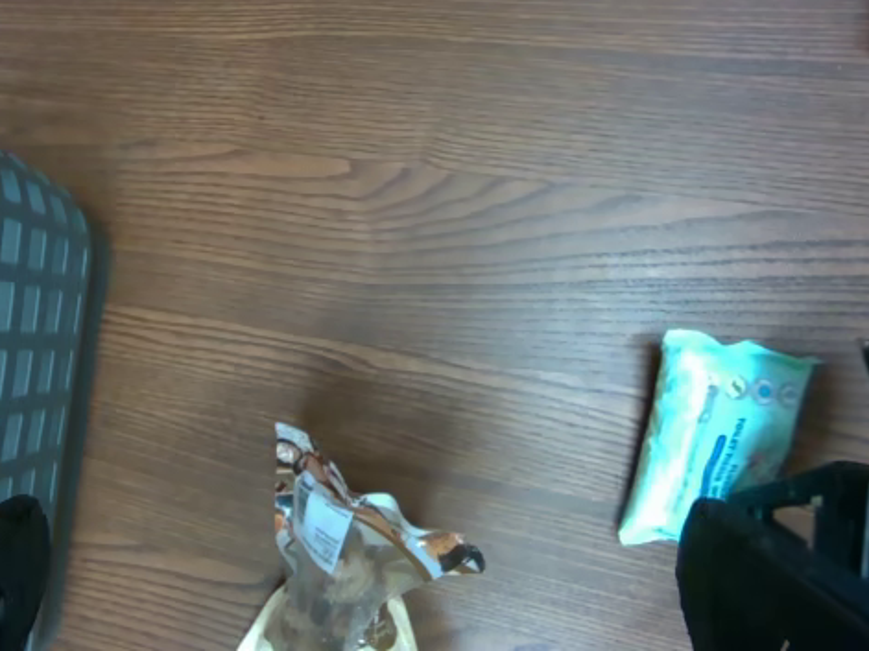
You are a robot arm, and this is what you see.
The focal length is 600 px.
**Question:** Is the fingertip distance to the teal packet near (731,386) shorter than 0.2 m? Return a boolean.
**Answer:** false

